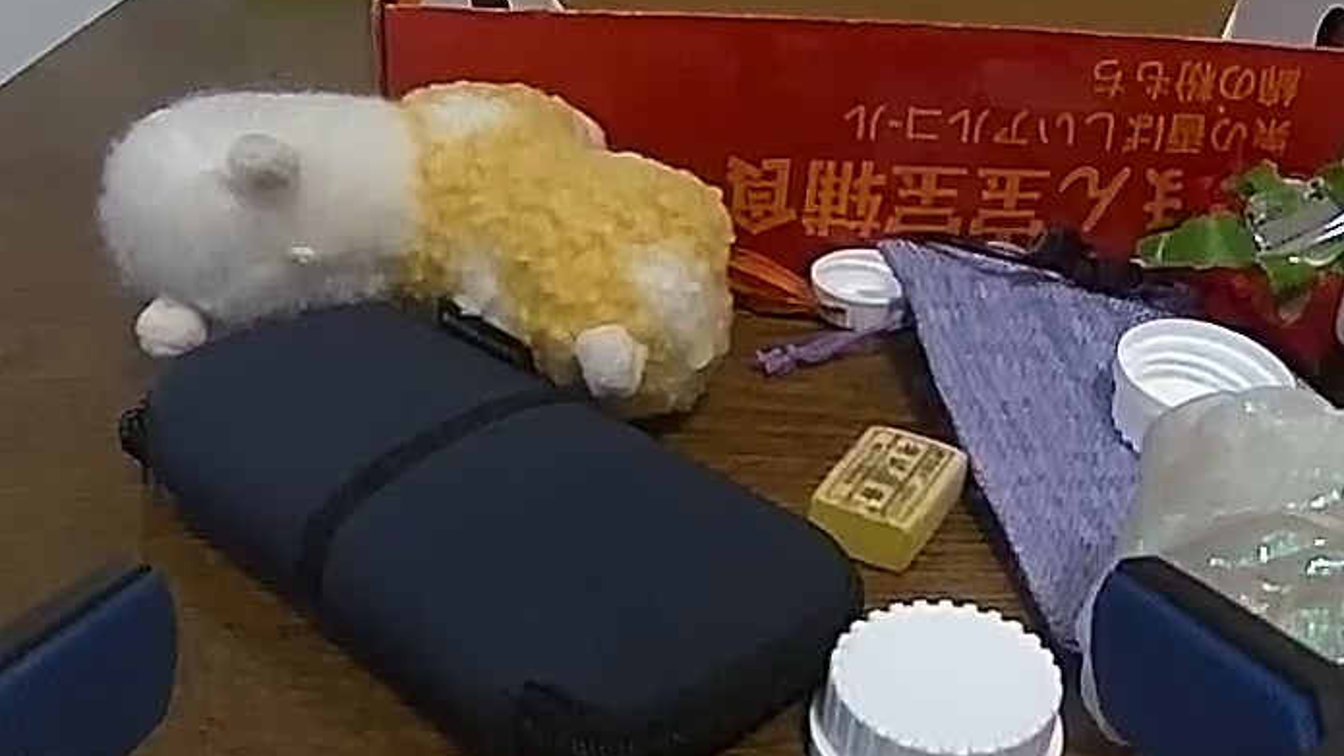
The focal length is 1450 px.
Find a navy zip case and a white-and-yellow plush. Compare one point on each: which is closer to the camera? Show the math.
Navy zip case: pixel (496, 528), depth ≈ 23.0 cm
White-and-yellow plush: pixel (418, 238), depth ≈ 30.3 cm
Compare the depths: 23.0 < 30.3
Closer to the camera: navy zip case
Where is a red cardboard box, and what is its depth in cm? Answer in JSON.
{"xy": [960, 84], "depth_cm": 35.7}
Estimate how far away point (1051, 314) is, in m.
0.333
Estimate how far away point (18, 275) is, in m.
0.376
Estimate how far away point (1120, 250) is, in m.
0.374
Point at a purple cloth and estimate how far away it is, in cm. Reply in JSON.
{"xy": [1018, 412], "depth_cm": 29.7}
